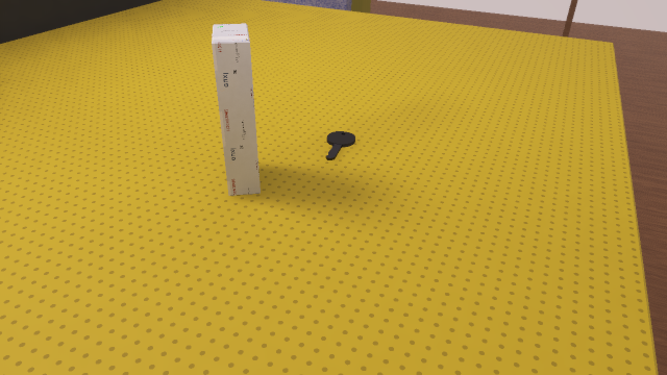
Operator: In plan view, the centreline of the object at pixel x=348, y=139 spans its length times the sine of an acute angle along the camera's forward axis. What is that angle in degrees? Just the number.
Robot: 83
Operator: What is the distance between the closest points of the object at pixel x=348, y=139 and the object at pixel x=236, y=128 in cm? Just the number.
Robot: 6.1
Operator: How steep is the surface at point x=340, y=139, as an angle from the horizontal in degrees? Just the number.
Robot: 1
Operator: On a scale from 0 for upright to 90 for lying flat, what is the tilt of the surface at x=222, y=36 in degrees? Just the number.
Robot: 89
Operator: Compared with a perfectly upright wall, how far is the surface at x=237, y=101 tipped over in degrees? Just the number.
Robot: 0
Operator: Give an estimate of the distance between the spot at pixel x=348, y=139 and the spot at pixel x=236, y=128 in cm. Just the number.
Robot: 14.0
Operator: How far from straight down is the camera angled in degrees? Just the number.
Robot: 58
